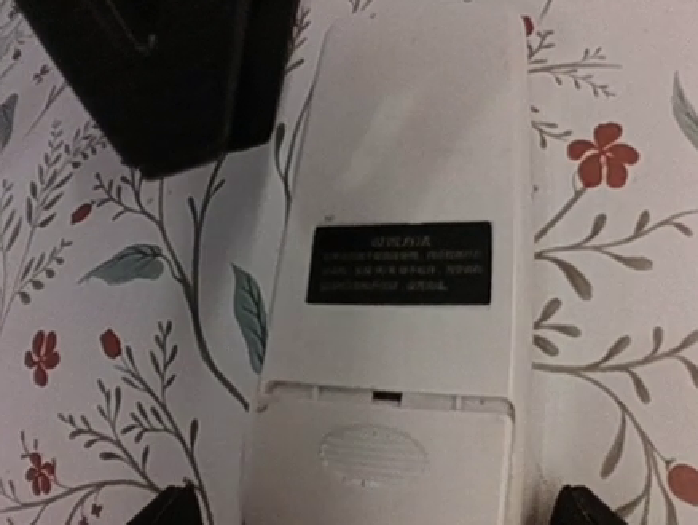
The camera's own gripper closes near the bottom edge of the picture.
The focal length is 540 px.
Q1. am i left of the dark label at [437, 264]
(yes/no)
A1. yes

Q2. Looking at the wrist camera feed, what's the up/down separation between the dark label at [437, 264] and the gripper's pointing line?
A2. From the hand camera's perspective, the dark label at [437, 264] is offset from the gripper centerline by 39 millimetres up.

